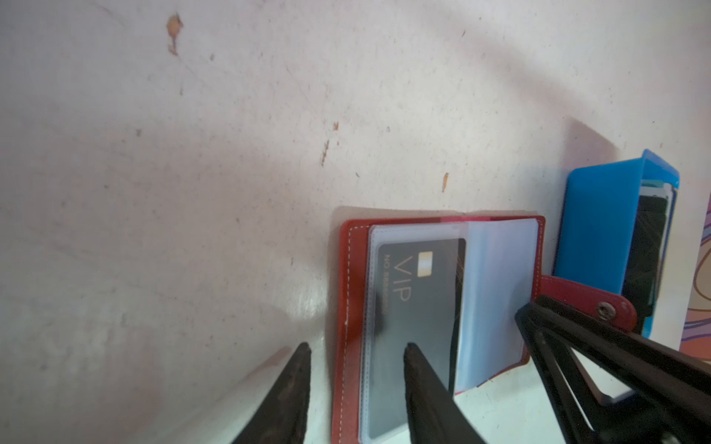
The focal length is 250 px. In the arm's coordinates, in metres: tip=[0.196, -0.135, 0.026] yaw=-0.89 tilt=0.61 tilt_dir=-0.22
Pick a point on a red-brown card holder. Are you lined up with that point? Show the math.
Red-brown card holder: at (351, 288)
Where the gripper would land if lowered vertically: (344, 347)
Error right in the image ≈ 0.003 m
Error up in the image ≈ 0.023 m
Image right, in the arm's axes = (cos(yaw), sin(yaw)) = (cos(-0.89), sin(-0.89)) = (0.629, -0.777)
Image up, in the arm's axes = (-sin(yaw), cos(yaw)) = (0.777, 0.629)
Move = error right * image right + error up * image up = 0.003 * (0.629, -0.777) + 0.023 * (0.777, 0.629) = (0.020, 0.012) m
New position = tip + move = (0.196, -0.135) + (0.020, 0.012) = (0.216, -0.123) m
Distance to move = sqrt(0.020^2 + 0.012^2) = 0.023 m
Lined up (within 0.02 m)? 0.023 >= 0.02, so no
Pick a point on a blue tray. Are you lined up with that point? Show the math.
Blue tray: at (597, 230)
Where the gripper would land if lowered vertically: (344, 347)
Error right in the image ≈ 0.182 m
Error up in the image ≈ 0.035 m
Image right, in the arm's axes = (cos(yaw), sin(yaw)) = (cos(-0.89), sin(-0.89)) = (0.629, -0.777)
Image up, in the arm's axes = (-sin(yaw), cos(yaw)) = (0.777, 0.629)
Move = error right * image right + error up * image up = 0.182 * (0.629, -0.777) + 0.035 * (0.777, 0.629) = (0.142, -0.119) m
New position = tip + move = (0.196, -0.135) + (0.142, -0.119) = (0.338, -0.254) m
Distance to move = sqrt(0.142^2 + (-0.119)^2) = 0.185 m
Lined up (within 0.02 m)? 0.185 >= 0.02, so no
